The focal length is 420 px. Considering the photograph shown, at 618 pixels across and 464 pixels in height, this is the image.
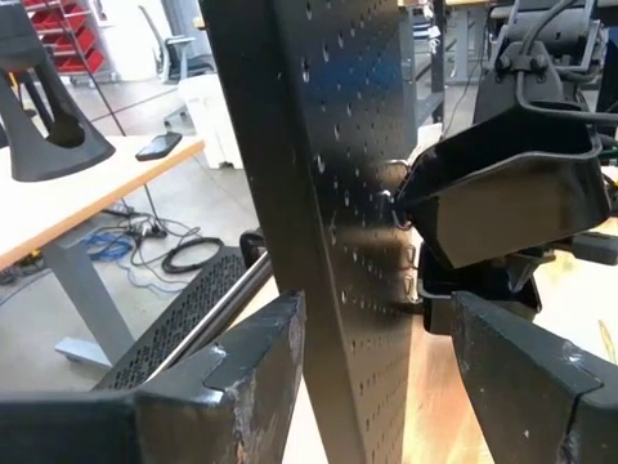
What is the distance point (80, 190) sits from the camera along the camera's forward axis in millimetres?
1001

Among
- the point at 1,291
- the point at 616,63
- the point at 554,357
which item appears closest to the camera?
the point at 554,357

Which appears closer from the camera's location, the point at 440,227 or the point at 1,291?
the point at 440,227

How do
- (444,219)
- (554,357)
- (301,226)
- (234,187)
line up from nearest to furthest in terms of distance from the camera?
1. (554,357)
2. (301,226)
3. (444,219)
4. (234,187)

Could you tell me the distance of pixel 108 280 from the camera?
7.303 feet

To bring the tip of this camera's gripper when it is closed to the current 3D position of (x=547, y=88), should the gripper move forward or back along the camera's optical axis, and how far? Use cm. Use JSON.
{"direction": "forward", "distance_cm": 15.2}

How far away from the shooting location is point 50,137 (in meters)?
1.139

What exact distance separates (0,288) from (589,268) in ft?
8.899

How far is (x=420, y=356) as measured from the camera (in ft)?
1.472

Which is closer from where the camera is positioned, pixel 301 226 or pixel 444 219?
pixel 301 226

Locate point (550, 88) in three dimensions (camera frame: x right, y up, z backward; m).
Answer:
(0.159, 0.095, -0.260)

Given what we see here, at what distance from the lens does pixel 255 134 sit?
0.125 metres

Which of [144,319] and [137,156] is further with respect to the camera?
[144,319]

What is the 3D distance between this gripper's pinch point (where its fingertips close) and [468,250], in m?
0.154

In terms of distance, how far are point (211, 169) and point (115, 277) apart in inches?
55.75

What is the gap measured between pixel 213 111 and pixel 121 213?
95.2 cm

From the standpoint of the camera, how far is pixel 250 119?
12.3 cm

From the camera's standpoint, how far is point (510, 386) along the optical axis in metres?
0.072

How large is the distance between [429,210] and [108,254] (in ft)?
8.281

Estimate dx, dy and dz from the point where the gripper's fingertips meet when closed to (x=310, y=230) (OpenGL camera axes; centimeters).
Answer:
(-1.9, 2.1, -2.8)

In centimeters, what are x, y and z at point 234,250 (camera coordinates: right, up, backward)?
(-18.5, -4.8, -108.3)

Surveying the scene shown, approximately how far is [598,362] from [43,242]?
37.78 inches

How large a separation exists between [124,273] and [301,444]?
208.5 cm

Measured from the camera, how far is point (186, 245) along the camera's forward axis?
2.367m

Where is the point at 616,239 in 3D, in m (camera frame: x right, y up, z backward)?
(0.242, -0.005, -0.305)

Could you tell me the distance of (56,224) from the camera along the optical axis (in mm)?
865

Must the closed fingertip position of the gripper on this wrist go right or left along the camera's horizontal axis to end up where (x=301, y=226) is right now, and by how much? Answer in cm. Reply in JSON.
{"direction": "left", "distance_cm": 2.2}
